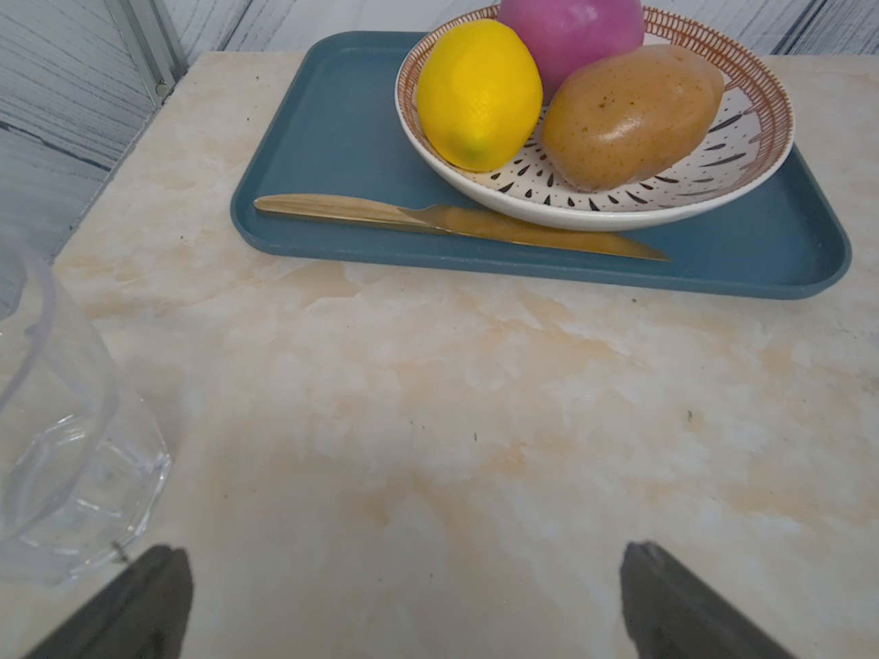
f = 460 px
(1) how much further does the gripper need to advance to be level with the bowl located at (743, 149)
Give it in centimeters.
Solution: 16.5 cm forward.
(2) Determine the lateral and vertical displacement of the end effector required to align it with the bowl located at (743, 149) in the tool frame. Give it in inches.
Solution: It's 6.8 in to the right and 1.9 in up in the gripper's frame.
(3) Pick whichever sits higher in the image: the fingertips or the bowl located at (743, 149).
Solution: The bowl located at (743, 149) is higher in the image.
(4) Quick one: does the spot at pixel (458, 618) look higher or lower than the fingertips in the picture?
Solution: In the picture, the spot at pixel (458, 618) appears lower than the fingertips.
